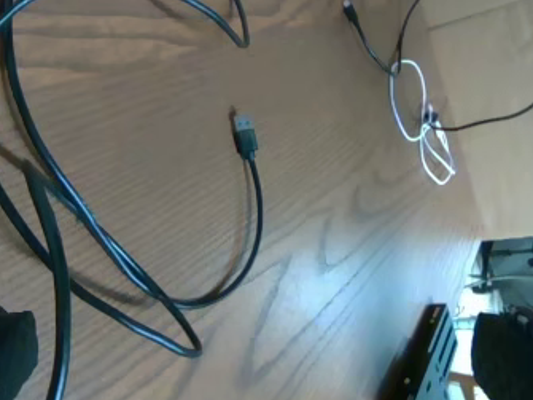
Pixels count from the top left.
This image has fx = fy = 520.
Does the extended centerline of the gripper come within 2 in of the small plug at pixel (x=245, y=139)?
no
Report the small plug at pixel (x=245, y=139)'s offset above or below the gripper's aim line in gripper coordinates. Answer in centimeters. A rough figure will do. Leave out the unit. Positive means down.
9
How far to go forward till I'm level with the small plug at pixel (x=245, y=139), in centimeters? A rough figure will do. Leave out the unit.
29
